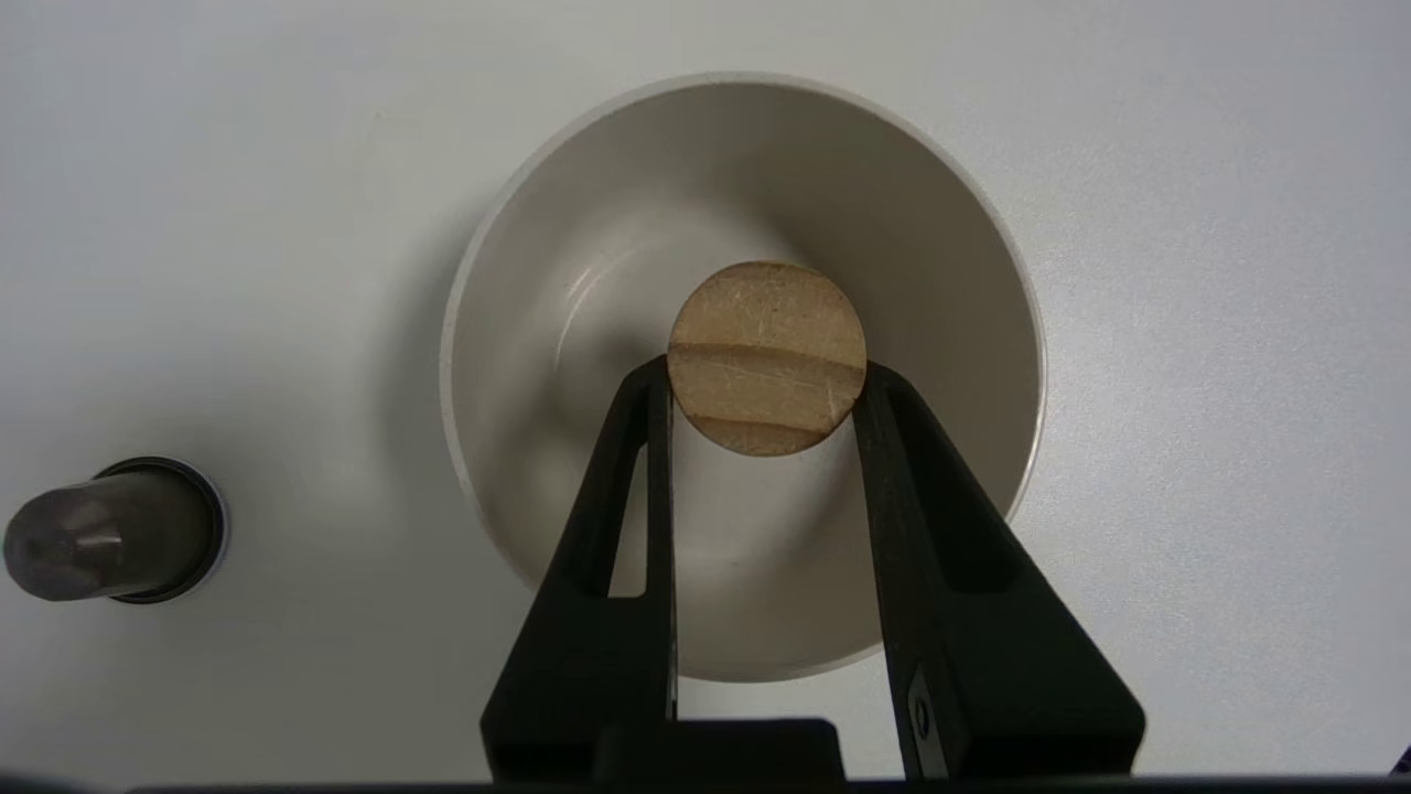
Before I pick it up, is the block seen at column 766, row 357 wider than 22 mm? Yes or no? Yes
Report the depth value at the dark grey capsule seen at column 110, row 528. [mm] Its depth is about 155 mm.
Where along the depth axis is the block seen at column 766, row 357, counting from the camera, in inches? The camera is 4.7 in from the block seen at column 766, row 357.
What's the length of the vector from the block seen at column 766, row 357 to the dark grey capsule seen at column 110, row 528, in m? I'd say 0.150 m.
